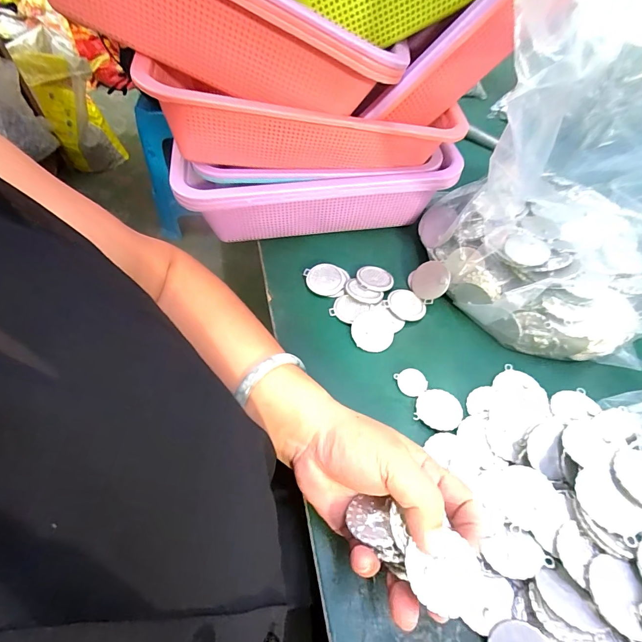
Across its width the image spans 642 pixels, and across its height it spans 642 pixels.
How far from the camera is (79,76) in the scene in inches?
53.41

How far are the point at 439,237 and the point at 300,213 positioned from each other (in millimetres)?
153

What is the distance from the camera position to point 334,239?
0.440 metres

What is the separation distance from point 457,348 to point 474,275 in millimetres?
73

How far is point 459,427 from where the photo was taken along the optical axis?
0.983 ft

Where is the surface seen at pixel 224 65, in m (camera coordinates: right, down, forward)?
(-0.075, -0.199, 0.274)

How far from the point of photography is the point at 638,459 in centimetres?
23.9

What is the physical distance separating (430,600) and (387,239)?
349 millimetres

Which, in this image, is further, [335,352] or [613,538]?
[335,352]

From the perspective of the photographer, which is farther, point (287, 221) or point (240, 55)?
point (287, 221)

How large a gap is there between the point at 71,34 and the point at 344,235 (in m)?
2.414

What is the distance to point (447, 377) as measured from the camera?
33.4cm

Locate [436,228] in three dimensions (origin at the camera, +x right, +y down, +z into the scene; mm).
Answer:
(129, -105, 403)

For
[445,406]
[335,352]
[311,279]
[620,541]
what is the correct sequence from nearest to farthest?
[620,541], [445,406], [335,352], [311,279]

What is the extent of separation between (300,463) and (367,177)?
272mm

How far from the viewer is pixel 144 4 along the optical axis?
0.247 m

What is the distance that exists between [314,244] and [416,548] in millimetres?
322

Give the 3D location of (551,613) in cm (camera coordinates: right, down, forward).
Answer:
(13.2, 16.7, 21.6)

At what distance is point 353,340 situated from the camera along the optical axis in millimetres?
350

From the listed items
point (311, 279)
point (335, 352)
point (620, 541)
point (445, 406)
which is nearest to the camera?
point (620, 541)

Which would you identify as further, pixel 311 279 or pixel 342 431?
pixel 311 279

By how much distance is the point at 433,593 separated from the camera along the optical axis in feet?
0.607

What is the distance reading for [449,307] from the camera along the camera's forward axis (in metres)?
0.381
